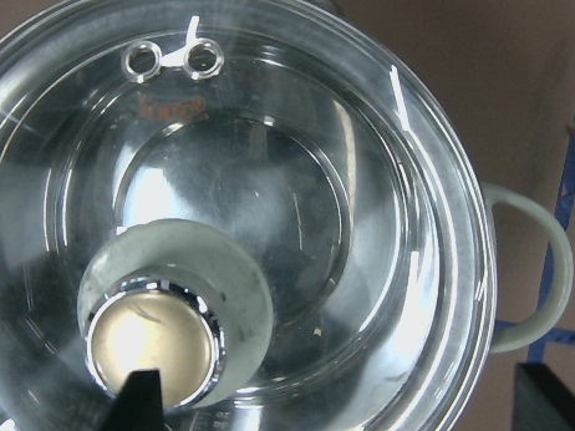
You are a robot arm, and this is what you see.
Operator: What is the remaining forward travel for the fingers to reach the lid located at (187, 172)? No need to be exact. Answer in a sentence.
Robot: It's 162 mm.
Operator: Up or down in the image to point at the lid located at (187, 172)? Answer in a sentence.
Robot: The gripper should go up.
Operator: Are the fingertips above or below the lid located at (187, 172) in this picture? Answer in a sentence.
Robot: The fingertips appear below the lid located at (187, 172) in the picture.
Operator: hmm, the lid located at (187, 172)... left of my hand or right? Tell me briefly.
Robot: Left, judging by the image.
